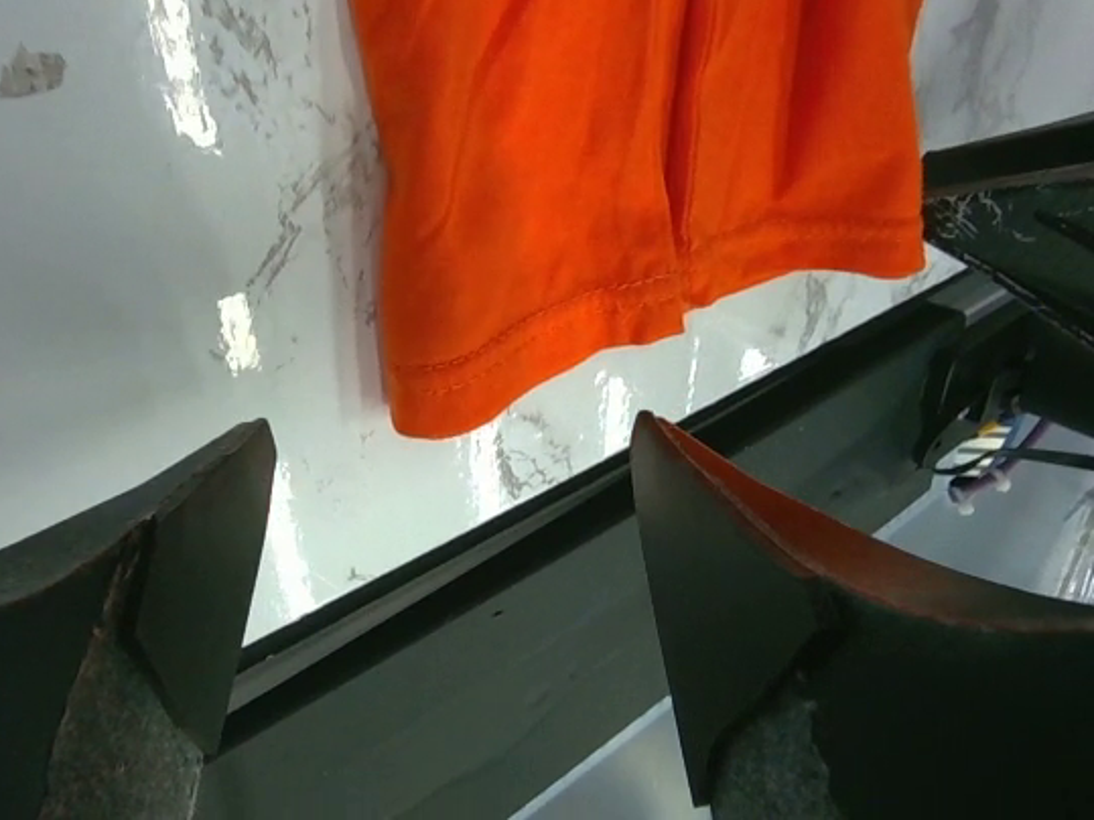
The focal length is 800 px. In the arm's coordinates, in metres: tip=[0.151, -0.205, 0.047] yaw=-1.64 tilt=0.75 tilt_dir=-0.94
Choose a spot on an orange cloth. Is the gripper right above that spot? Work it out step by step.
Orange cloth: at (636, 49)
Spot straight below the gripper: (342, 357)
Error right in the picture ~ 0.075 m
Error up in the picture ~ 0.063 m
Picture right, in the arm's axes = (cos(yaw), sin(yaw)) = (cos(-1.64), sin(-1.64)) = (-0.069, -0.998)
Picture up, in the arm's axes = (-sin(yaw), cos(yaw)) = (0.998, -0.069)
Move = error right * picture right + error up * picture up = 0.075 * (-0.069, -0.998) + 0.063 * (0.998, -0.069) = (0.058, -0.079) m
Goal = tip + move = (0.151, -0.205) + (0.058, -0.079) = (0.209, -0.284) m
Distance to move = sqrt(0.058**2 + (-0.079)**2) = 0.098 m
Lined up (within 0.02 m)? 0.098 >= 0.02, so no
